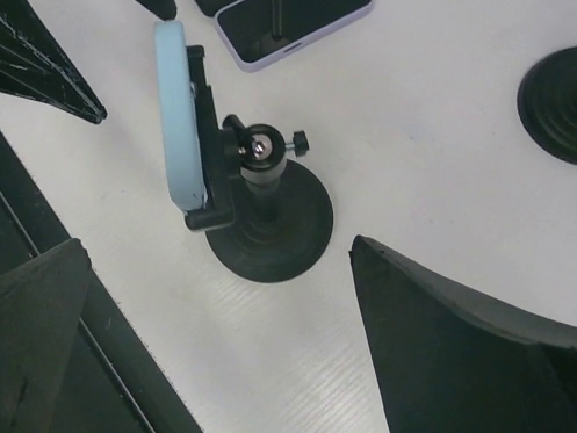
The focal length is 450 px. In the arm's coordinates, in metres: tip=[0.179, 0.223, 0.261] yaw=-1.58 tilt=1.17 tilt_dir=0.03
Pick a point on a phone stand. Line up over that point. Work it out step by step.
Phone stand: pixel (556, 89)
Going straight down, the gripper lands at: (252, 297)
Error right in the image: about 0.271 m
Error up in the image: about 0.174 m
Image right, in the arm's axes = (cos(yaw), sin(yaw)) = (cos(-1.58), sin(-1.58)) = (-0.009, -1.000)
Image up, in the arm's axes = (-sin(yaw), cos(yaw)) = (1.000, -0.009)
Move = error right * image right + error up * image up = 0.271 * (-0.009, -1.000) + 0.174 * (1.000, -0.009) = (0.172, -0.273) m
New position = tip + move = (0.179, 0.223) + (0.172, -0.273) = (0.351, -0.050) m
Length of the move = sqrt(0.172^2 + (-0.273)^2) = 0.323 m
Lined up before the move (within 0.02 m)? 0.323 >= 0.02, so no
